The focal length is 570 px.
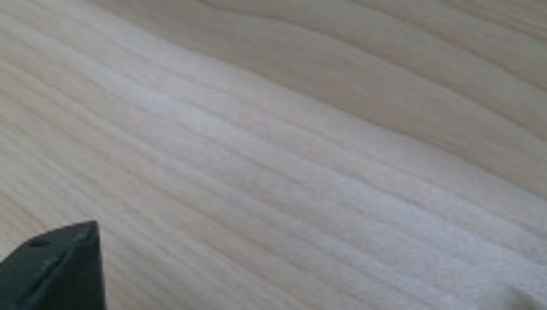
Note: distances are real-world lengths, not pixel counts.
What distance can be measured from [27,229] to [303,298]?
5.9cm

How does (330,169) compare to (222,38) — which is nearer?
(330,169)

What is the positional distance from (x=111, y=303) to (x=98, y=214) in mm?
20

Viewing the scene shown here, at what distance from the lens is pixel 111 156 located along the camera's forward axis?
0.414 ft

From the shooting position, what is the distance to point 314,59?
5.46 inches

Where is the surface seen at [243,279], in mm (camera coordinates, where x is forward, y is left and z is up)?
(107, 6, -24)

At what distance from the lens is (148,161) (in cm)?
12.5

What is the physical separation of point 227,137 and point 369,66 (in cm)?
3.8

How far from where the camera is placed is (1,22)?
6.03 inches

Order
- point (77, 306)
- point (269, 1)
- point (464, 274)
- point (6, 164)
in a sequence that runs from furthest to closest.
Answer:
point (269, 1)
point (6, 164)
point (464, 274)
point (77, 306)

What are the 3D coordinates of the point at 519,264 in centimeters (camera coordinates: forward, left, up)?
(10.6, -4.6, -2.1)

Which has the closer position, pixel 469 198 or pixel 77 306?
pixel 77 306

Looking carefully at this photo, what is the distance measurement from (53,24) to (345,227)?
94 mm

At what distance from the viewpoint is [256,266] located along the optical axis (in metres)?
0.109

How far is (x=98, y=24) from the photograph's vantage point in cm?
15.0

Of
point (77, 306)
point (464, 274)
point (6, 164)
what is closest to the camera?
point (77, 306)

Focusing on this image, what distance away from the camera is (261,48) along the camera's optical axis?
5.59 inches

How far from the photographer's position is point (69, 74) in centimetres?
14.1

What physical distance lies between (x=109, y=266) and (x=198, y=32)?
65 millimetres

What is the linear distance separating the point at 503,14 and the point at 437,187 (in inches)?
2.15

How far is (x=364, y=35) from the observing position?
5.60 inches

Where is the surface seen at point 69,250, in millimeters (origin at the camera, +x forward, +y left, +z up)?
(76, 27, -13)
